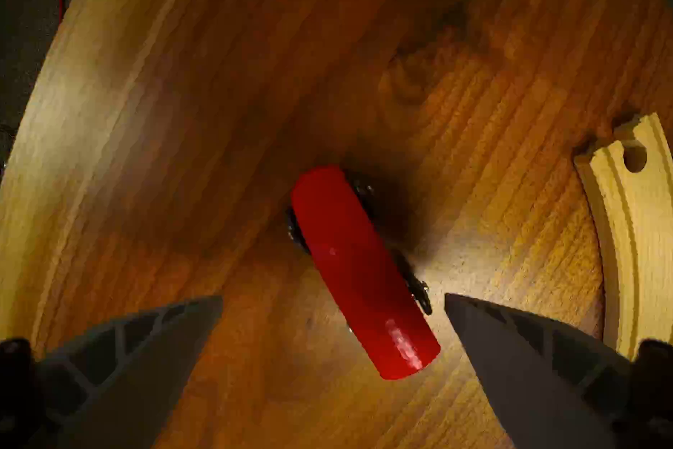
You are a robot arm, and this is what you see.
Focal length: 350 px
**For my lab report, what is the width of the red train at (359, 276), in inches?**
0.9 in

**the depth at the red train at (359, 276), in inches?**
4.1 in

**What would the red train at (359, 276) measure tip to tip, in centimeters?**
7.5 cm

